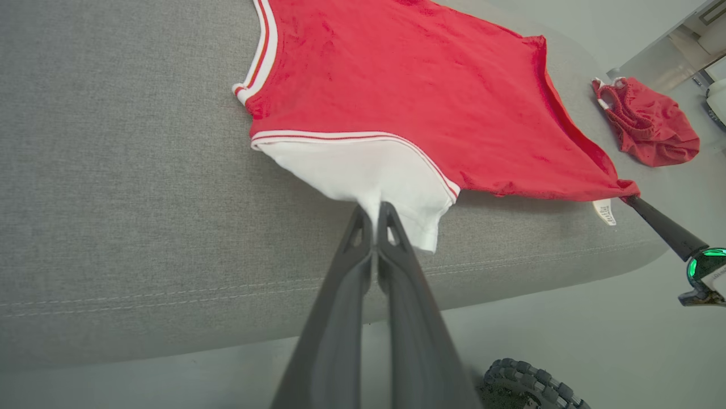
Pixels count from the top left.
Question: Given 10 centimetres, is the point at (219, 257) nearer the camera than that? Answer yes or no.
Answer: no

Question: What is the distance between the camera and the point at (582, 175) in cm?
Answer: 31.7 centimetres

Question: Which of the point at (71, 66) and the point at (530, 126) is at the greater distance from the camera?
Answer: the point at (530, 126)

